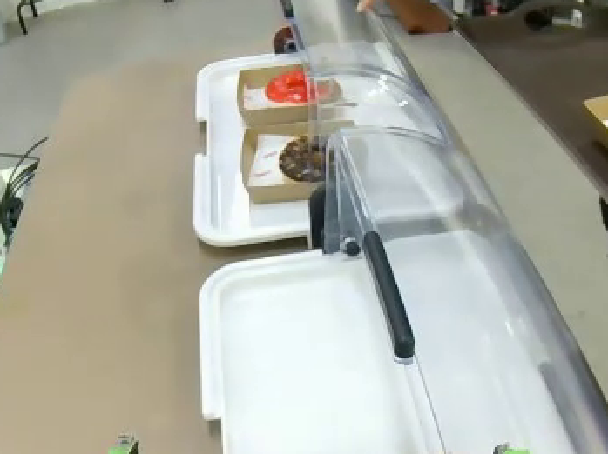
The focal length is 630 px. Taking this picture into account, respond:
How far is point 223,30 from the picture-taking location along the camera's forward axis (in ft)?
11.325

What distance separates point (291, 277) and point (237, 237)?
8.0 cm

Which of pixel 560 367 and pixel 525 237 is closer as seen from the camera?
pixel 560 367

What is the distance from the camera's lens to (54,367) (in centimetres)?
57.9

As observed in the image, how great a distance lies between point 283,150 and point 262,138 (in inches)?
3.20

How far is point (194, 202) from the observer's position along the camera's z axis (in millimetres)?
760

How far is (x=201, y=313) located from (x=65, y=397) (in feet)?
0.502

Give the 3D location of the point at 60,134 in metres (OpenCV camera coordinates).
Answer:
(-0.380, -0.151, 0.938)

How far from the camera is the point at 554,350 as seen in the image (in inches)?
20.09

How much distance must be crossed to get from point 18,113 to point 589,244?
2642 mm

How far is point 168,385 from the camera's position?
1.813 feet

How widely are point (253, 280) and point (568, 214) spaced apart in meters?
1.703

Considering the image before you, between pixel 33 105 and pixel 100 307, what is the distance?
2729 millimetres

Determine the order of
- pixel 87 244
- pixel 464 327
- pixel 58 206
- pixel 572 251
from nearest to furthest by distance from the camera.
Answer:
pixel 464 327 < pixel 87 244 < pixel 58 206 < pixel 572 251

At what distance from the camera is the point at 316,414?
0.508 metres

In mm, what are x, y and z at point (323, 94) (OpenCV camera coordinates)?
(18, -125, 589)

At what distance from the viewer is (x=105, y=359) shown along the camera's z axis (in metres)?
0.583

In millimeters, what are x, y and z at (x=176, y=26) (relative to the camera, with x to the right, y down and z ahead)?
(-737, -1195, 3571)

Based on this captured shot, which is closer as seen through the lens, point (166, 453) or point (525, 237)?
point (166, 453)

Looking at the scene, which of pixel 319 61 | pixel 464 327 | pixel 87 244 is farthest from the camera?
pixel 87 244

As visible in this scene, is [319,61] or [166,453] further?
[319,61]

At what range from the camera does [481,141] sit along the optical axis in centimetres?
238.4

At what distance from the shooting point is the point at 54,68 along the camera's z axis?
332.8 centimetres
